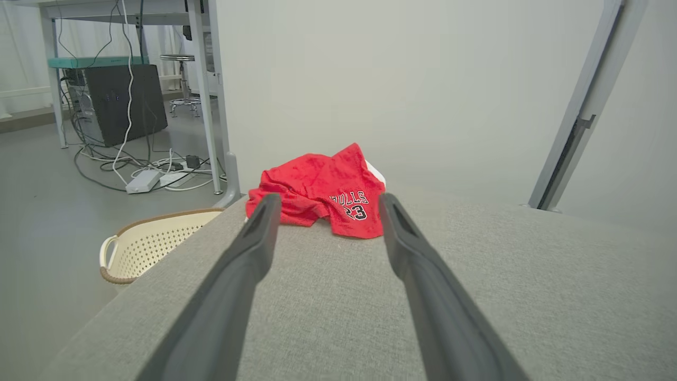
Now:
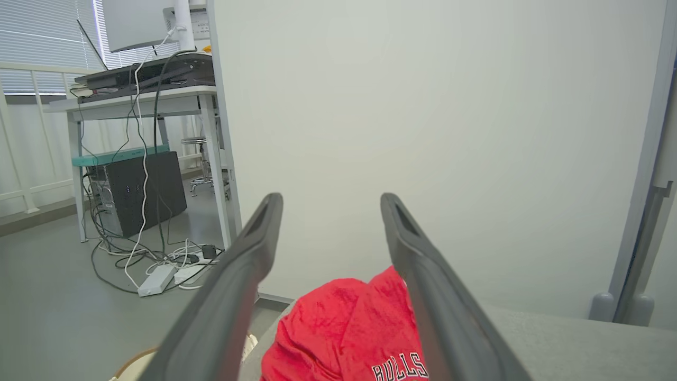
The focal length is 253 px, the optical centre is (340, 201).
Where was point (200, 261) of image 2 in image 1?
[184, 169]
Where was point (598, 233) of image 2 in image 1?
[529, 153]
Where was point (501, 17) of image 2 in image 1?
out of view
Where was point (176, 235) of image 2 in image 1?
[159, 146]
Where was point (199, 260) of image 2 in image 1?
[183, 168]
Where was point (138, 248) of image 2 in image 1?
[121, 155]
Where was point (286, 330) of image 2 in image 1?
[270, 172]
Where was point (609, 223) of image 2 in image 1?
[538, 146]
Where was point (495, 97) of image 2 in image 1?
[466, 21]
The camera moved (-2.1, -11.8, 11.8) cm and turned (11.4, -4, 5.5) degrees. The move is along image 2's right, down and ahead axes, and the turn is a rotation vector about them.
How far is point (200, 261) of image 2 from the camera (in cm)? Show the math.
In image 1: (184, 169)
Lens distortion: small
With the camera's turn undone = (184, 169) rotated by (-11.4, 4, -5.5) degrees = (207, 233)
Disparity in y = 233 − 261 = -28 px
Pixels from centre = 233 − 201 = 32 px
Depth = (focal length × move down − pixels from centre × move ahead) / disparity = (253 × (-11.8) − 32 × 11.8) / (-28) = (-2985.4 − 377.6) / (-28) = -3363 / (-28) = 120.1 cm
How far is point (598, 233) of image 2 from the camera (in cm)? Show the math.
In image 1: (529, 153)
Lens distortion: too large to triangulate
Depth by eye ≈ 53.2 cm
